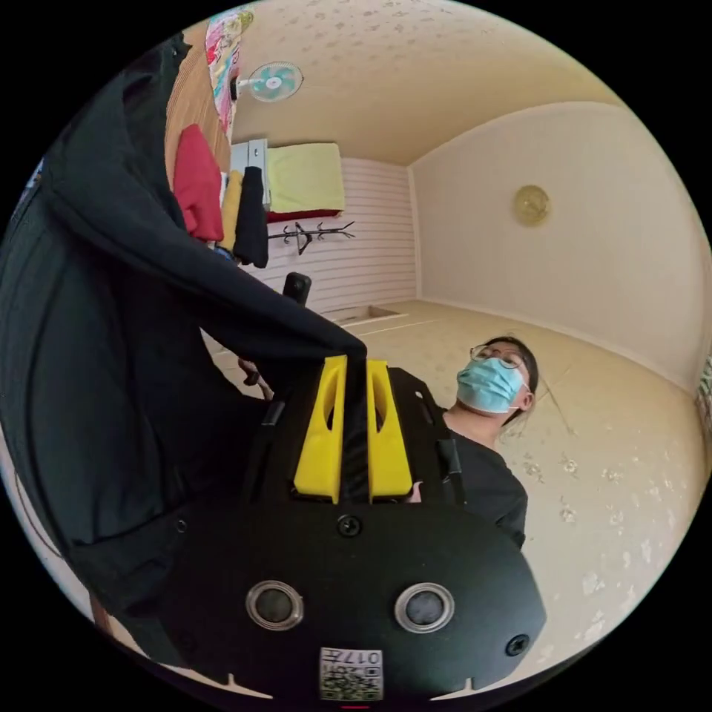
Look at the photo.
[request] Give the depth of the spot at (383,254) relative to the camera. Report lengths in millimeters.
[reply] 3254 millimeters.
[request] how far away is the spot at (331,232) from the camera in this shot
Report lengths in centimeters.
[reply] Somewhere near 263 centimeters.
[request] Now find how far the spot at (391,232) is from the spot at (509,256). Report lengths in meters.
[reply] Straight line: 1.97 meters.
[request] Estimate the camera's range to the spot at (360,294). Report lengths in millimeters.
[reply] I'd estimate 3393 millimeters.
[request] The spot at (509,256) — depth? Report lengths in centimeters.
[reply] The camera is 200 centimeters from the spot at (509,256).
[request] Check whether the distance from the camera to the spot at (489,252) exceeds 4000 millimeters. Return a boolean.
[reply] False
